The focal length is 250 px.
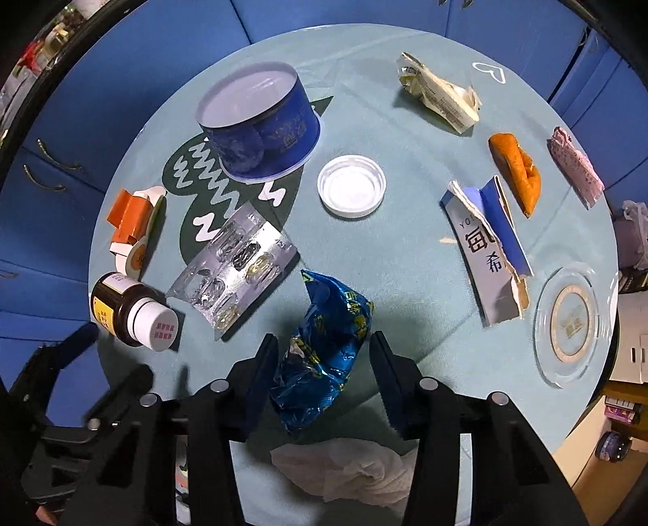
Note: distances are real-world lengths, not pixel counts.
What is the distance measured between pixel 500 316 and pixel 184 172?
25.3 cm

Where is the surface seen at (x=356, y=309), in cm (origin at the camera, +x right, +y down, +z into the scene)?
(1.4, 1.6, 11.0)

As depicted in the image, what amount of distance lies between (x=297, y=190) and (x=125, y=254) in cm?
14.4

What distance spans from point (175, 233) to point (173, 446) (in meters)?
0.158

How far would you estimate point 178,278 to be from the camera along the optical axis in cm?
12.2

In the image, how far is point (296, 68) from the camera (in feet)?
0.614

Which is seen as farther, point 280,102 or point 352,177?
point 352,177

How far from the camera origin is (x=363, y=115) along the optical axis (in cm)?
16.2

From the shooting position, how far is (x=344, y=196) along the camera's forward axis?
145 mm

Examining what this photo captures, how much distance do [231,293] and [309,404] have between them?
8.2cm

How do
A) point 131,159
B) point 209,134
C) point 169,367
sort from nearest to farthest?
point 209,134 → point 169,367 → point 131,159

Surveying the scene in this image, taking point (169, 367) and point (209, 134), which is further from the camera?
point (169, 367)

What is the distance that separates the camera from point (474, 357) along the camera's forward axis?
121 millimetres

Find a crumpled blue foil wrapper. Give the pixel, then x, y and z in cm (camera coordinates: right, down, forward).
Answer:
(324, 347), at (0.0, 3.4, 11.2)

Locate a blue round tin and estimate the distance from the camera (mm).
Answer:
(259, 121), 116 mm

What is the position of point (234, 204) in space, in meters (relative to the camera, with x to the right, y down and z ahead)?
(-0.063, -0.050, 0.163)

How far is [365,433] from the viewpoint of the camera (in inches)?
4.81

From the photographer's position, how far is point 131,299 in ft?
0.396

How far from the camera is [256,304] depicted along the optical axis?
0.482ft
